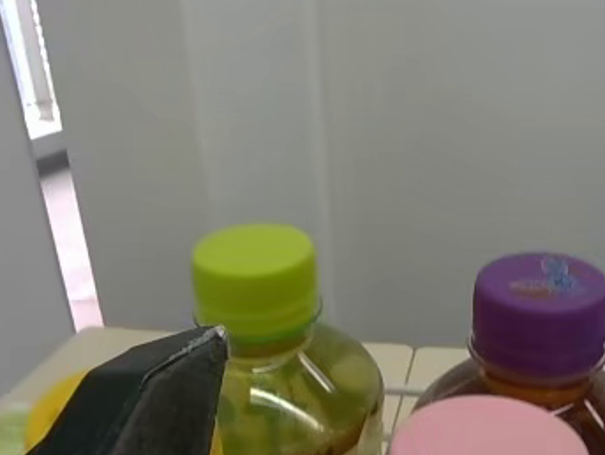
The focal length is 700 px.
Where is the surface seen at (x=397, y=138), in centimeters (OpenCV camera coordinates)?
(12.5, -11.5, 90.6)

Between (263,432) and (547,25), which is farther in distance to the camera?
(547,25)

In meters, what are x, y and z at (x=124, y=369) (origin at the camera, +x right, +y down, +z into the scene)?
(-0.020, 0.016, 0.082)

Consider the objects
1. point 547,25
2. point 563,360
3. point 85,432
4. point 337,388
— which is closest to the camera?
point 85,432

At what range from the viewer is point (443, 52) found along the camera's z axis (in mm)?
858

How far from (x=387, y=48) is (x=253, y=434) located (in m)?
0.757

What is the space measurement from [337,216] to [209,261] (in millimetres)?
793

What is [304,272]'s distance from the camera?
0.585 ft

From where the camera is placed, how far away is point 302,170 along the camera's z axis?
0.958 metres

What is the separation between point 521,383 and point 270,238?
75 millimetres

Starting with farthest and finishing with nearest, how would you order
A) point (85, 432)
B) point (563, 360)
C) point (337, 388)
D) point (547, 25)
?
point (547, 25) > point (337, 388) > point (563, 360) > point (85, 432)

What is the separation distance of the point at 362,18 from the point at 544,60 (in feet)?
0.750

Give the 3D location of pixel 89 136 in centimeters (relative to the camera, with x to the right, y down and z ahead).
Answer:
(-26.0, -11.0, 91.9)

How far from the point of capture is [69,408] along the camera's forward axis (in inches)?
2.97

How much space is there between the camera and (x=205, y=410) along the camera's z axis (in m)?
0.091

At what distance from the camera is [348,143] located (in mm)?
928

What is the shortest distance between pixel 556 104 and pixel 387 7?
239 millimetres

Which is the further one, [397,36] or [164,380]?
[397,36]

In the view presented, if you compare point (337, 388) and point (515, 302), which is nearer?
point (515, 302)

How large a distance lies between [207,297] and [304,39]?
767mm

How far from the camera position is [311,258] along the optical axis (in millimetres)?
181

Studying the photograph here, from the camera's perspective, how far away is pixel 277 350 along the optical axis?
7.16 inches

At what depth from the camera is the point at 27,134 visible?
876mm
